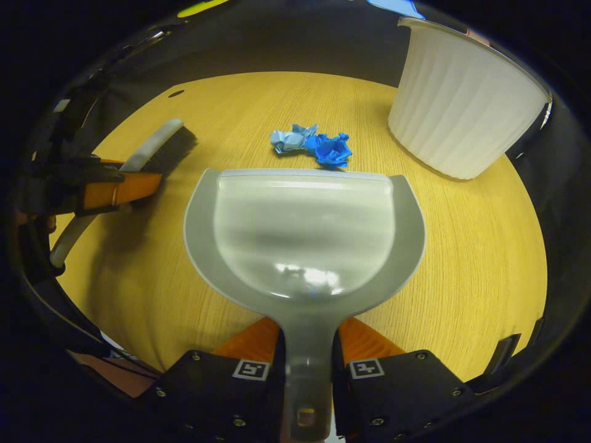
Q: Need depth of the spot at pixel (326, 265) from the camera. Answer in cm.
A: Roughly 15.4 centimetres.
Q: Please estimate how far the spot at pixel (338, 352) lies from the broom located at (154, 147). Answer in cm.
A: Roughly 27.1 centimetres.
Q: Now determine: the spot at pixel (338, 352) or the grey dustpan located at (305, 234), which is farther from the camera?
A: The grey dustpan located at (305, 234) sits farther back.
Q: Which one is more distant from the lens: the spot at pixel (185, 330) or the spot at pixel (428, 219)?
A: That would be the spot at pixel (428, 219).
Q: Distance, the grey dustpan located at (305, 234) to the spot at pixel (185, 330), in cm?
A: The distance is about 15.5 centimetres.
Q: Next: depth of the spot at pixel (468, 213) minus depth of the spot at pixel (267, 279). Answer in cm.
A: About 3.7 centimetres further away.
Q: Camera distance of the broom located at (154, 147), in cm?
A: Somewhere near 17.0 centimetres.
Q: Depth to the spot at pixel (289, 272), please. Answer in cm.
A: Maybe 15.2 centimetres.
